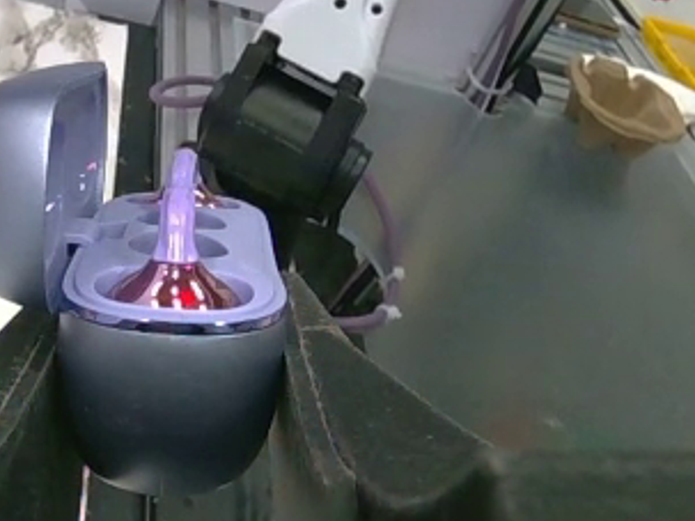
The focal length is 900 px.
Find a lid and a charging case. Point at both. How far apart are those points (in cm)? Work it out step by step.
Lid: at (21, 150), depth ≈ 11.5 cm
Charging case: at (170, 391), depth ≈ 10.1 cm
Gap across the image ≈ 3.4 cm
Depth gap = 11.5 - 10.1 = 1.4 cm
Distance = sqrt(gap across the image^2 + depth gap^2) = sqrt(3.4^2 + 1.4^2) = 3.7 cm
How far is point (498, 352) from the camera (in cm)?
57.4
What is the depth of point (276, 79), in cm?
45.3
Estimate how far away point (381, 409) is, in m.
0.089
